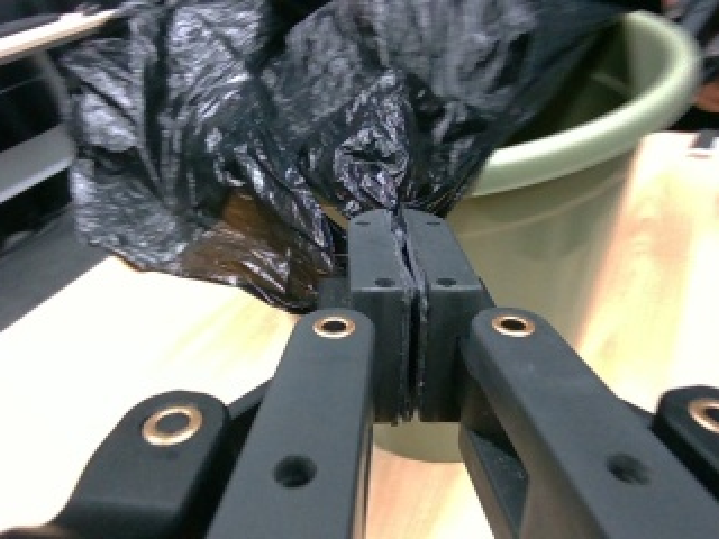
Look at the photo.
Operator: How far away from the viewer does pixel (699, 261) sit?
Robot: 37.3 cm
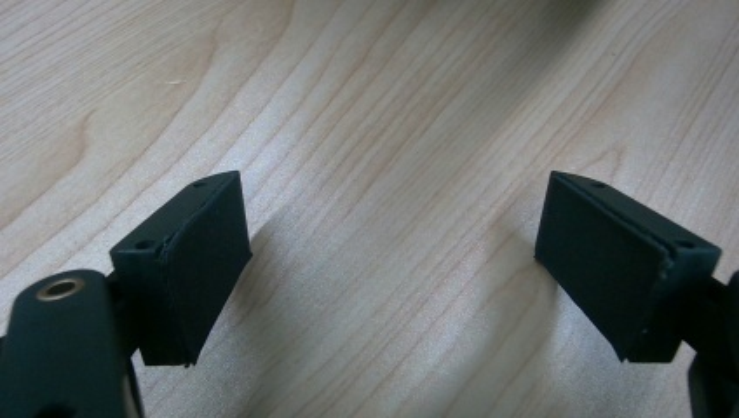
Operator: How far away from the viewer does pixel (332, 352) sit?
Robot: 9.2 cm
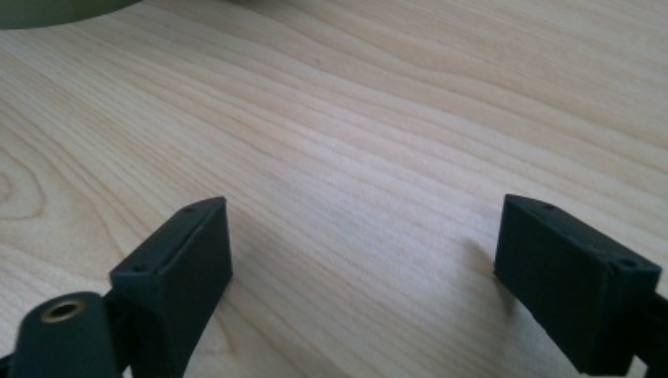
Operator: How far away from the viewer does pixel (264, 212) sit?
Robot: 10.9 cm
